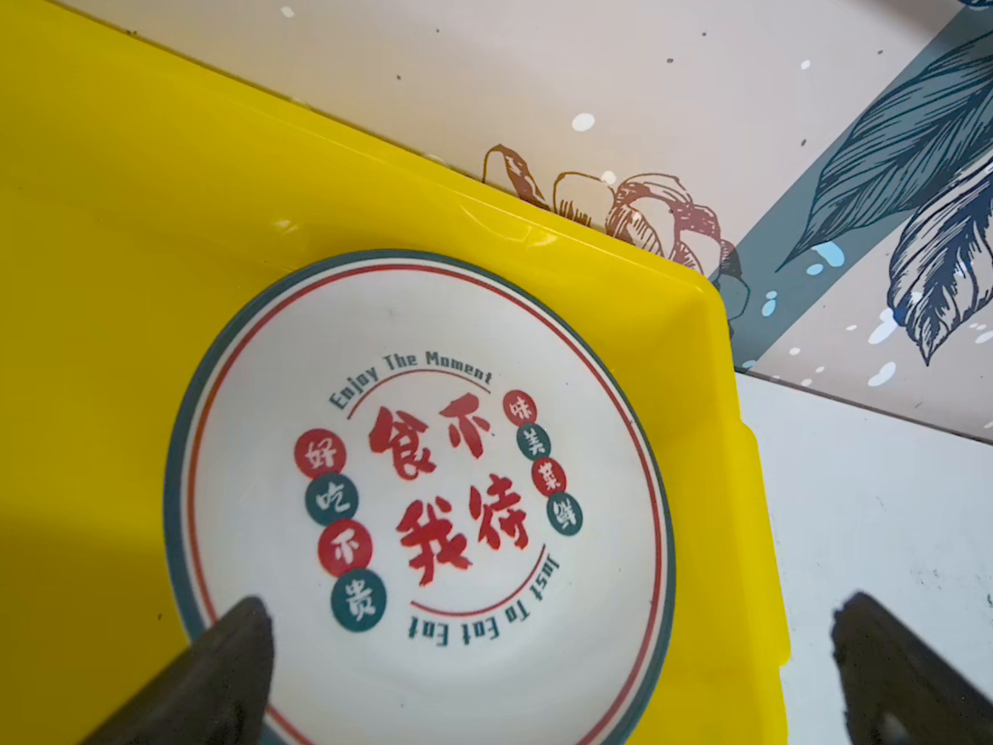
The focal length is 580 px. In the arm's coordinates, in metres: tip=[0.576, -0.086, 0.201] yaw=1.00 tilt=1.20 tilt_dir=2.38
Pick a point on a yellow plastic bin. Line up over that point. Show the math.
Yellow plastic bin: pixel (24, 198)
Going straight down, the gripper lands at: (381, 710)
Offset right in the image ≈ -0.182 m
Offset up in the image ≈ 0.181 m
Image right, in the arm's axes = (cos(yaw), sin(yaw)) = (cos(1.00), sin(1.00)) = (0.540, 0.841)
Image up, in the arm's axes = (-sin(yaw), cos(yaw)) = (-0.841, 0.540)
Move = offset right · image right + offset up · image up = -0.182 · (0.540, 0.841) + 0.181 · (-0.841, 0.540) = (-0.251, -0.055) m
New position = tip + move = (0.576, -0.086) + (-0.251, -0.055) = (0.325, -0.141) m
Distance to move = √((-0.251)² + (-0.055)²) = 0.257 m
Lined up already (within 0.02 m)? 0.257 ≥ 0.02, so no
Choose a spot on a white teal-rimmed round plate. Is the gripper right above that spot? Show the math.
White teal-rimmed round plate: pixel (410, 479)
Going straight down, the gripper lands at: (381, 710)
Offset right in the image ≈ 0.002 m
Offset up in the image ≈ 0.073 m
Image right, in the arm's axes = (cos(yaw), sin(yaw)) = (cos(1.00), sin(1.00)) = (0.540, 0.841)
Image up, in the arm's axes = (-sin(yaw), cos(yaw)) = (-0.841, 0.540)
Move = offset right · image right + offset up · image up = 0.002 · (0.540, 0.841) + 0.073 · (-0.841, 0.540) = (-0.060, 0.041) m
New position = tip + move = (0.576, -0.086) + (-0.060, 0.041) = (0.516, -0.045) m
Distance to move = √((-0.060)² + 0.041²) = 0.073 m
Lined up (within 0.02 m)? 0.073 ≥ 0.02, so no
